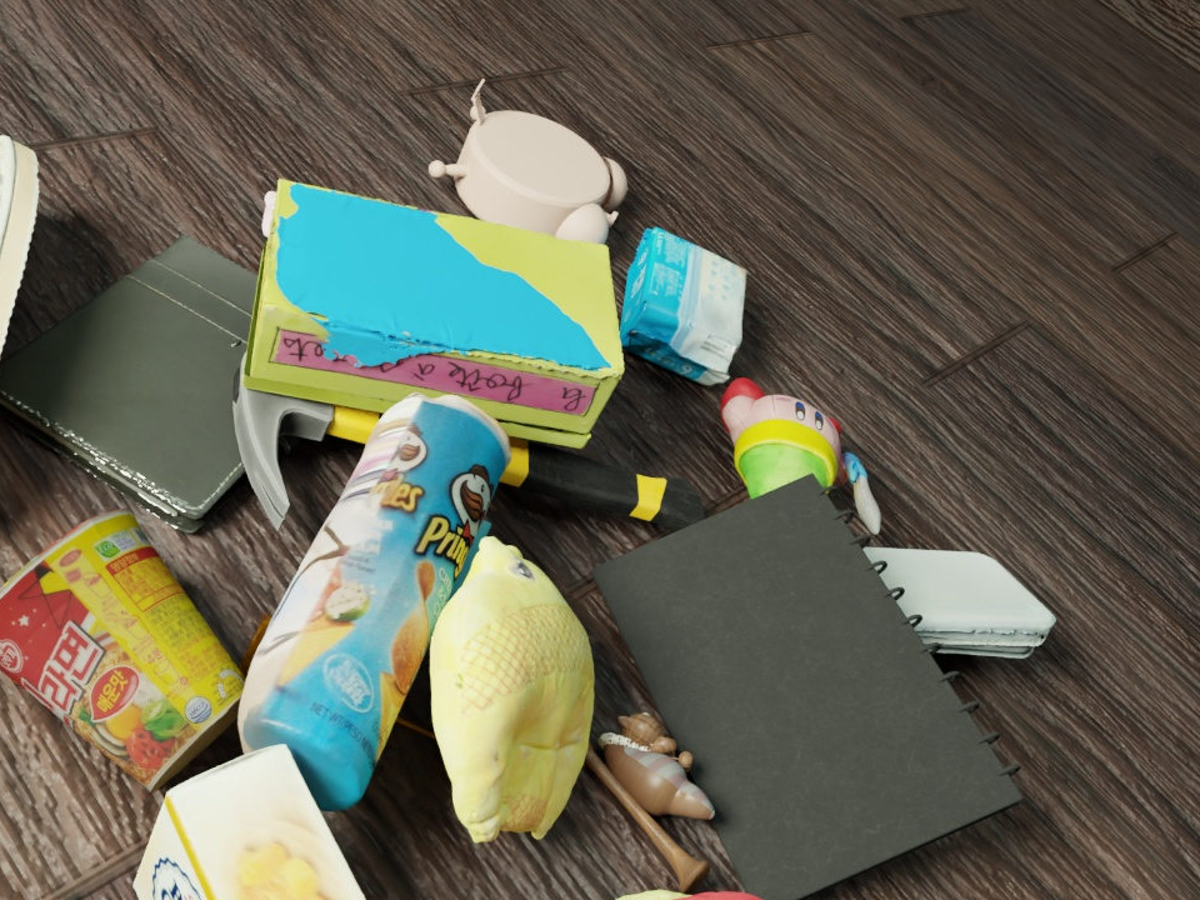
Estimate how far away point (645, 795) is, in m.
0.624
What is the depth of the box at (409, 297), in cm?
71.2
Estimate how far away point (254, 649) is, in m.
0.622
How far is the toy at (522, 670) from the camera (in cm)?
59.2
